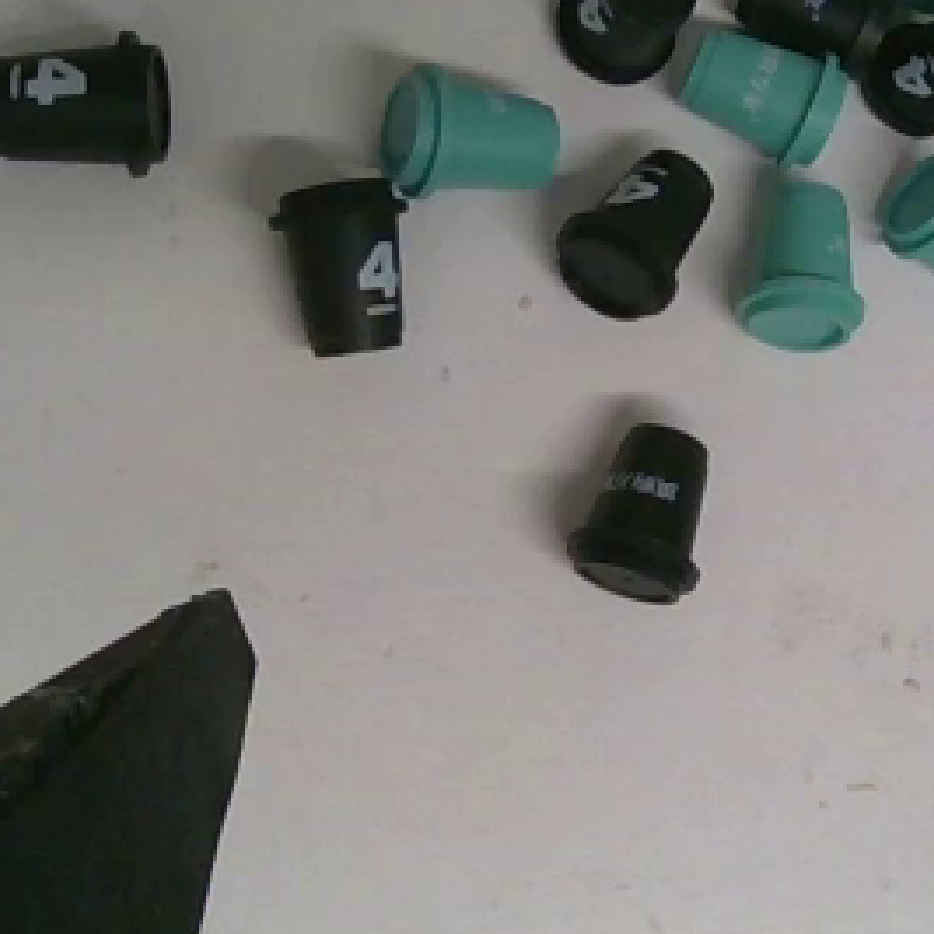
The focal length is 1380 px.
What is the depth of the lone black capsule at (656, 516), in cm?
36.8
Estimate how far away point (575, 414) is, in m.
0.394
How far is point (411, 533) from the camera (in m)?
0.376
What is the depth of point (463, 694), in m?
0.374
